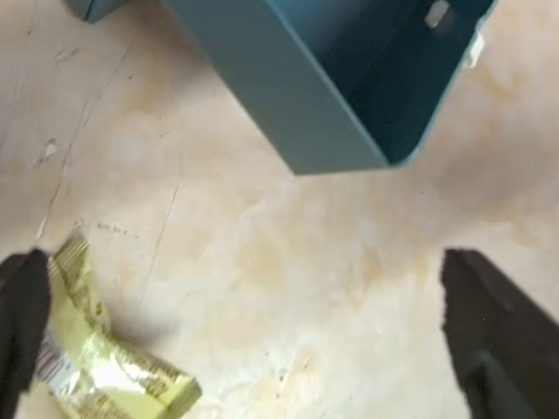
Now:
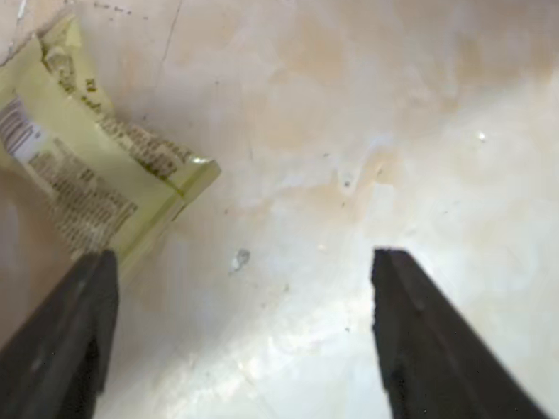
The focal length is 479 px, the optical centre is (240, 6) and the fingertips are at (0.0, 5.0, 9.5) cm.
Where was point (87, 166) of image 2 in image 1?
[103, 393]
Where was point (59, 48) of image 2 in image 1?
[79, 280]
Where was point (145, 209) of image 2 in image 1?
out of view
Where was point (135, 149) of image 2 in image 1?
[140, 375]
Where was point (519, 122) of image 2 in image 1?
[404, 317]
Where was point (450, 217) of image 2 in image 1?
[354, 402]
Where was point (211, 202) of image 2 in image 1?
[188, 412]
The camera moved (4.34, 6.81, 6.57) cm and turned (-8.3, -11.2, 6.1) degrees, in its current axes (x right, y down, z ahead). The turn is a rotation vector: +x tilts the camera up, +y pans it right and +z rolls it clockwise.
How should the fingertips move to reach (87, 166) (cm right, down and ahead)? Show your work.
Same point in image 1: (103, 393)
Lens distortion: small
Without the rotation = (103, 393) rotated by (8.3, 11.2, -6.1) degrees = (241, 288)
Parallax in x = 241 - 87 = 154 px
Pixels from centre = 241 - 240 = 1 px
Depth = (focal length × move right - pixels from centre × move ahead) / parallax = (479 × 4.34 - 1 × 6.57) / 154 = (2078.86 - 6.57) / 154 = 2072.29 / 154 = 13.5 cm
Right of the camera ≈ -4.3 cm
Down from the camera ≈ 4.2 cm
From the fingertips = (right, down, depth) - fingertips = (-4.3, 4.2, 13.5) - (0.0, 5.0, 9.5) = (-4.3, -0.8, 4.0) cm
Between the fingers? no
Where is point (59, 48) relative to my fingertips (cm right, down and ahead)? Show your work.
Same point in image 1: (79, 280)
Lens distortion: small
Without the rotation = (79, 280) rotated by (8.3, 11.2, -6.1) degrees = (208, 195)
Parallax in x = 208 - 59 = 149 px
Pixels from centre = 208 - 240 = -32 px
Depth = (focal length × move right - pixels from centre × move ahead) / parallax = (479 × 4.34 - (-32) × 6.57) / 149 = (2078.86 - (-210.24)) / 149 = 2289.1 / 149 = 15.4 cm
Right of the camera = (x - centre x) × depth / focal length = (59 - 240) × 15.4 / 479 = -5.8 cm
Down from the camera = (y - centre y) × depth / focal length = (48 - 6) × 15.4 / 479 = 1.4 cm
From the fingertips = (right, down, depth) - fingertips = (-5.8, 1.4, 15.4) - (0.0, 5.0, 9.5) = (-5.8, -3.6, 5.9) cm
Between the fingers? no
